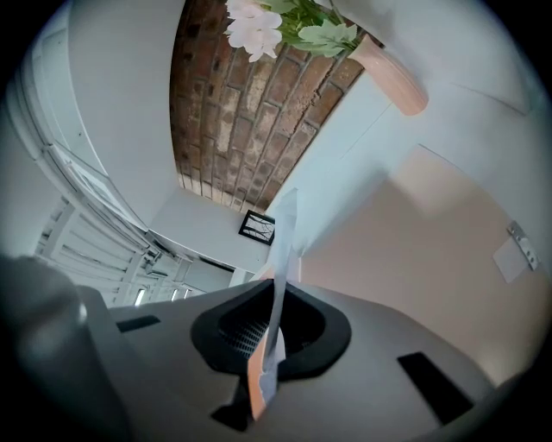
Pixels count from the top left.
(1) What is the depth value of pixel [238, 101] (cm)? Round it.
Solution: Somewhere near 29 centimeters.
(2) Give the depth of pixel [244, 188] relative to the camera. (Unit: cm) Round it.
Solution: Roughly 58 centimeters from the viewpoint.
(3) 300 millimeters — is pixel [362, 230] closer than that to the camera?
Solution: yes
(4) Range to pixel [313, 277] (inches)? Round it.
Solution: The camera is 9 inches from pixel [313, 277].
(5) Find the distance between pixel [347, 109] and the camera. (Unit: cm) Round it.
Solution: That's 20 centimeters.
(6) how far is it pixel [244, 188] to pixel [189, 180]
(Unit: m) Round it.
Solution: It comes to 0.32 meters.
